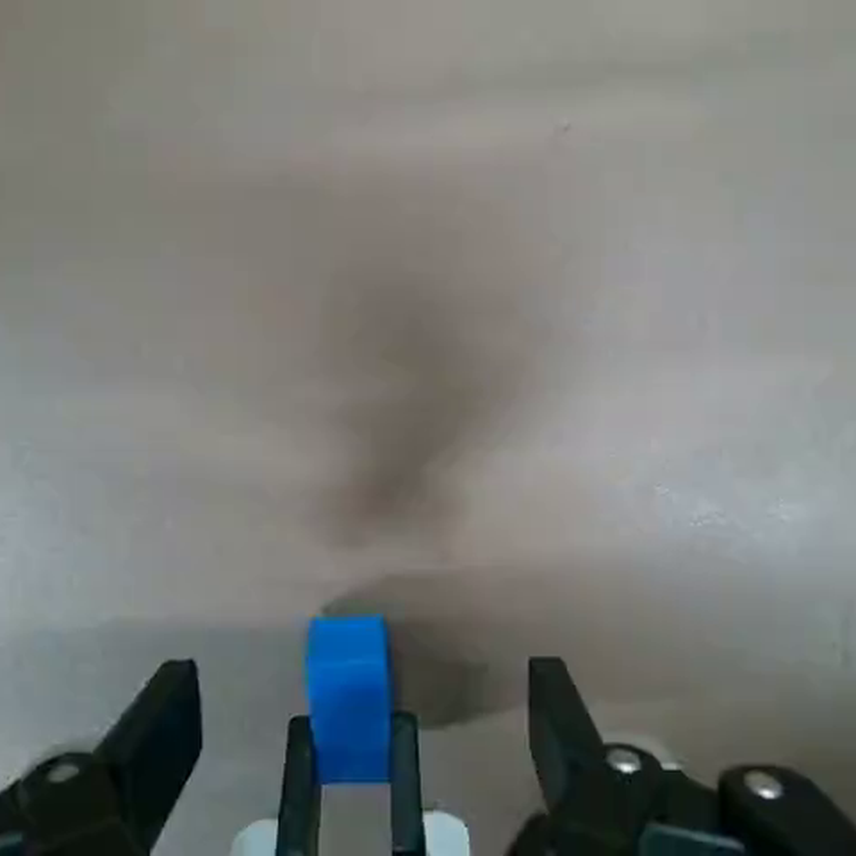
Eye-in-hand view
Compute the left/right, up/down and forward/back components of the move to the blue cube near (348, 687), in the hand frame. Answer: 4 millimeters to the left, then 1 millimeter down, then 4 millimeters back
